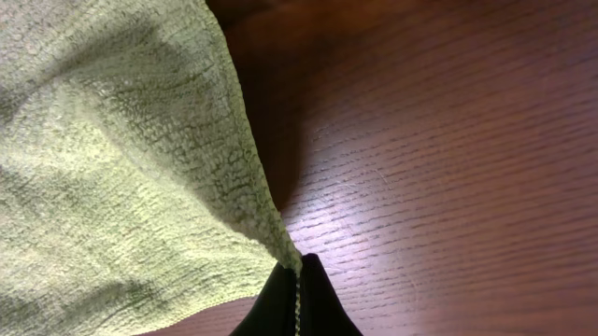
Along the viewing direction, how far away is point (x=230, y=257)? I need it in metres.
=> 0.141 meters or so.
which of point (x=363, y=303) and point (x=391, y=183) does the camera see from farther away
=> The more distant is point (x=363, y=303).
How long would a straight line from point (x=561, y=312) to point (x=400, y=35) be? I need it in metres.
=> It's about 0.165 meters.
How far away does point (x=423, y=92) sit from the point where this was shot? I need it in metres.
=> The camera is 0.119 meters from point (x=423, y=92).
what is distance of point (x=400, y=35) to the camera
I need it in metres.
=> 0.111 meters, roughly.
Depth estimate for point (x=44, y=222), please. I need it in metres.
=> Close to 0.149 meters.
